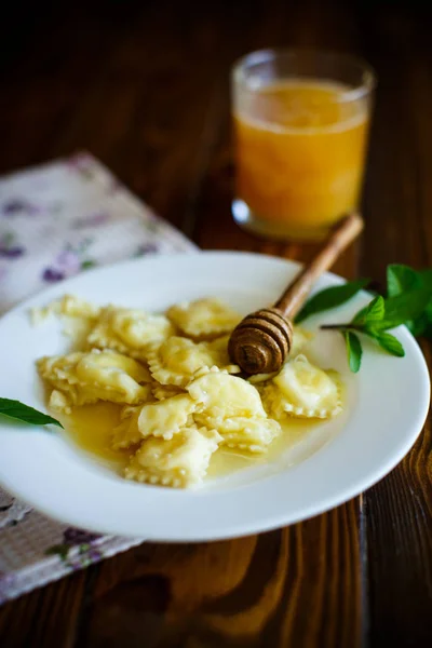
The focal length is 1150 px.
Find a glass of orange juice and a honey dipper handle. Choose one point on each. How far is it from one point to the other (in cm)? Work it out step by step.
Glass of orange juice: at (299, 140), depth ≈ 62.2 cm
Honey dipper handle: at (319, 265), depth ≈ 56.4 cm
Difference in the image plane ≈ 7.0 cm
Depth difference = 62.2 − 56.4 = 5.8 cm
Total distance = √(difference in the image plane² + depth difference²) = √(7.0² + 5.8²) = 9.1 cm
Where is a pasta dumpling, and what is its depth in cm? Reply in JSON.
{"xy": [95, 377], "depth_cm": 48.9}
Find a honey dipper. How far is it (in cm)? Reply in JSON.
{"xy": [275, 321], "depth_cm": 49.9}
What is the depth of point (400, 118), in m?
0.81
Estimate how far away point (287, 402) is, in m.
0.48
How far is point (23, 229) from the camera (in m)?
0.67
